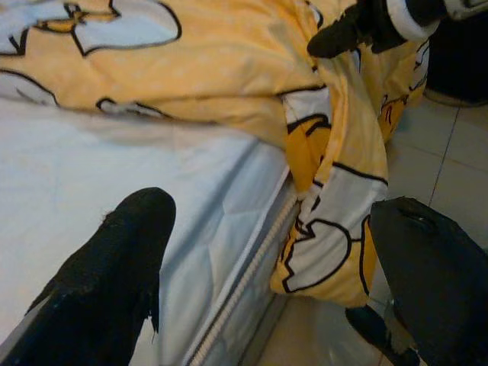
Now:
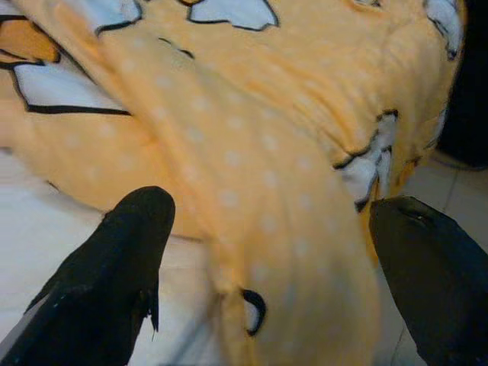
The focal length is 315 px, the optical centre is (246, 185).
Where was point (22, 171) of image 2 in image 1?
[78, 130]
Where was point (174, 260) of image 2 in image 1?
[191, 169]
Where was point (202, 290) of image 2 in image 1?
[212, 185]
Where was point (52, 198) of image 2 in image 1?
[102, 143]
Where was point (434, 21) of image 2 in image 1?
out of view
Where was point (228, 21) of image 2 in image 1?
out of view
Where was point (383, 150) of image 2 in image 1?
hidden
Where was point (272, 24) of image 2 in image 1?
out of view
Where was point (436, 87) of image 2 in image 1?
hidden
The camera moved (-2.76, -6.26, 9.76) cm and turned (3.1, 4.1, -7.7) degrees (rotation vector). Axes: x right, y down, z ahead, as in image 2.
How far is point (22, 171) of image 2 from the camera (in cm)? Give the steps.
Same point in image 1: (78, 130)
Lens distortion: small
With the camera's turn undone = (78, 130) rotated by (-3.1, -4.1, 7.7) degrees = (58, 121)
Disparity in y = 121 - 171 = -50 px
Pixels from centre = 121 - 185 = -64 px
Depth = (focal length · move down - pixels from centre · move ahead) / disparity = (315 · (-6.26) - (-64) · 9.76) / (-50) = (-1971.9 - (-624.64)) / (-50) = -1347.26 / (-50) = 26.9 cm
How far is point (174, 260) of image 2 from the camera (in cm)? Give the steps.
Same point in image 1: (191, 169)
Lens distortion: small
With the camera's turn undone = (191, 169) rotated by (-3.1, -4.1, 7.7) degrees = (169, 177)
Disparity in y = 177 - 260 = -83 px
Pixels from centre = 177 - 185 = -8 px
Depth = (focal length · move down - pixels from centre · move ahead) / disparity = (315 · (-6.26) - (-8) · 9.76) / (-83) = (-1971.9 - (-78.08)) / (-83) = -1893.82 / (-83) = 22.8 cm
